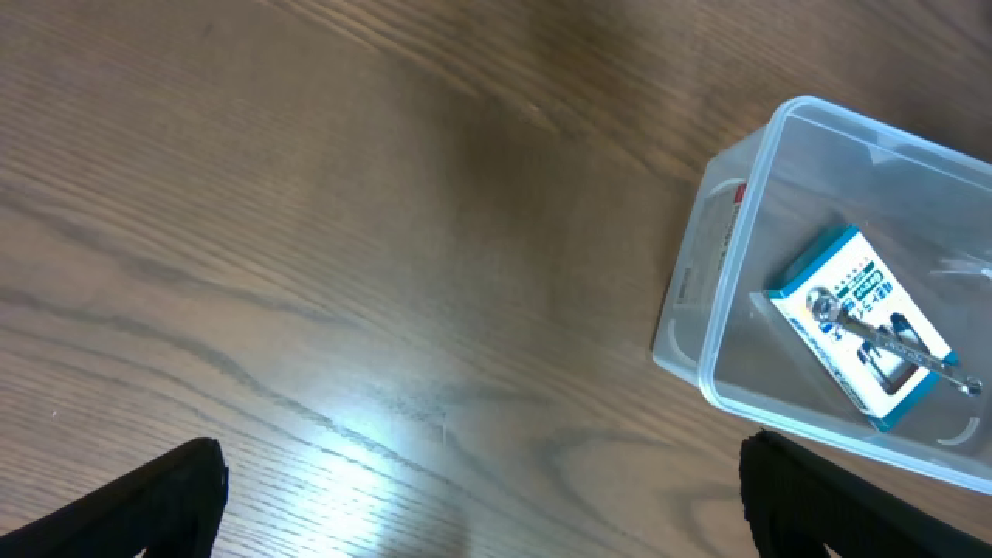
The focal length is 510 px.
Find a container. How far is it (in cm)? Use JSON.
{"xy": [828, 169], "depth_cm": 36.8}
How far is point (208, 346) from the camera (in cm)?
33.4
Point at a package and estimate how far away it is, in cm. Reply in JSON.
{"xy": [884, 382], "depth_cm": 36.1}
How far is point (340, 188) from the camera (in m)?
0.347
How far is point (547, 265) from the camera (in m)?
0.364
